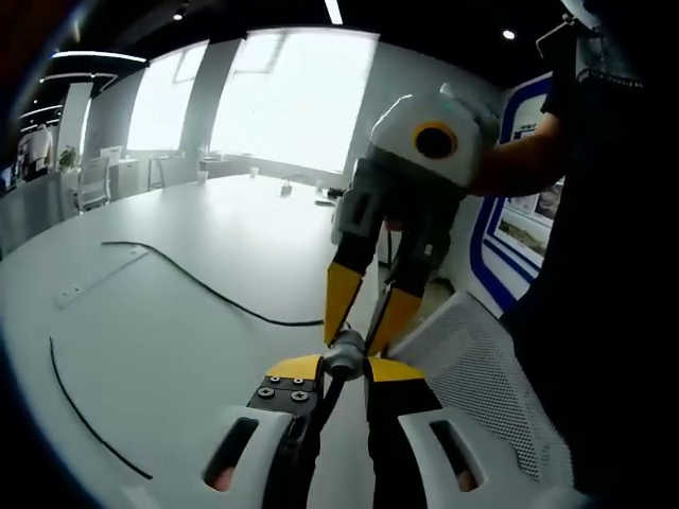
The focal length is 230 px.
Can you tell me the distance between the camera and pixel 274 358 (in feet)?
0.94

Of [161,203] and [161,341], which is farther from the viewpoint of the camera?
[161,203]

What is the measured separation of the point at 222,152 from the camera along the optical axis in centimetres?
250.8

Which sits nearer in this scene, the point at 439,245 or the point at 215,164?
the point at 439,245

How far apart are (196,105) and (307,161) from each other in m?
2.16

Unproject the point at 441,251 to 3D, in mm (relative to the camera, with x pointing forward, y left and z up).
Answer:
(145, -68, 3)

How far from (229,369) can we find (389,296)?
246mm

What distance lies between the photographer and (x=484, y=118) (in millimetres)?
109

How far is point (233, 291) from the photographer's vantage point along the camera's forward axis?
0.39 meters

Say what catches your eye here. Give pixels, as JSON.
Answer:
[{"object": "cable gland", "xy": [345, 357]}]

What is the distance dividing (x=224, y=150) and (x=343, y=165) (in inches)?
67.07

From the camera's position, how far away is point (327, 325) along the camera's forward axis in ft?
0.41

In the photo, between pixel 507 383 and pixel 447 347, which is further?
pixel 447 347

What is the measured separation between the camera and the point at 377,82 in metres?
1.89

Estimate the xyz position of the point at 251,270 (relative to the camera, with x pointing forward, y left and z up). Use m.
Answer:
(0.475, 0.206, -0.032)

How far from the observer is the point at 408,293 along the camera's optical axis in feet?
0.43

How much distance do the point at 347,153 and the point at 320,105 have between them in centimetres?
69.0

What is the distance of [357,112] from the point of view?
212.8 centimetres
